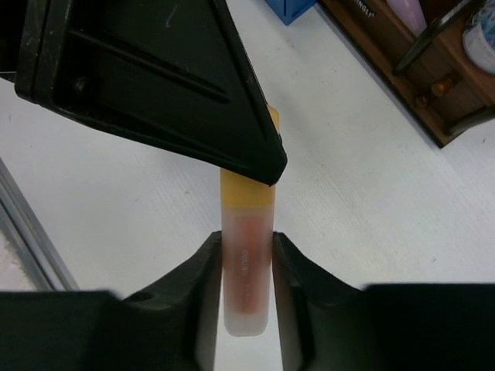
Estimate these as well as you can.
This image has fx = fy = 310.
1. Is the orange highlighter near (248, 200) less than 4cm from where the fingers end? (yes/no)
Yes
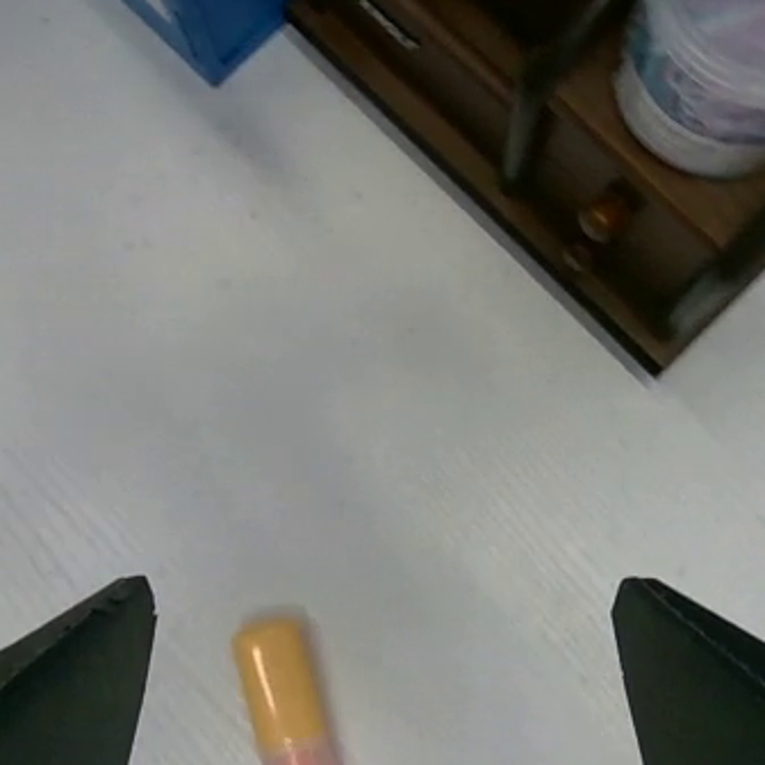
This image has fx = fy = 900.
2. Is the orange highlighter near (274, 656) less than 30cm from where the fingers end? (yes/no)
Yes
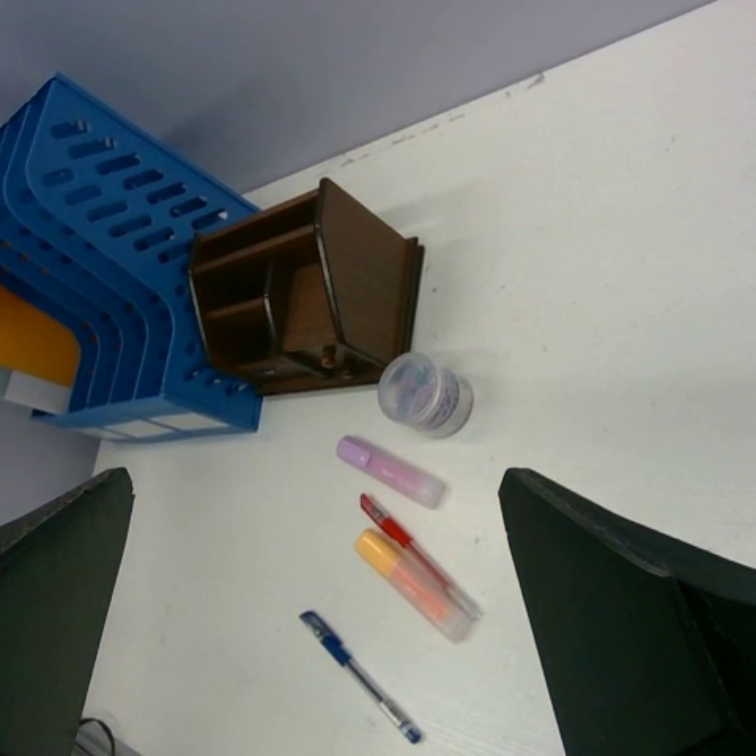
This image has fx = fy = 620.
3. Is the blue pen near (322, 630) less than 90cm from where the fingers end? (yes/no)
Yes
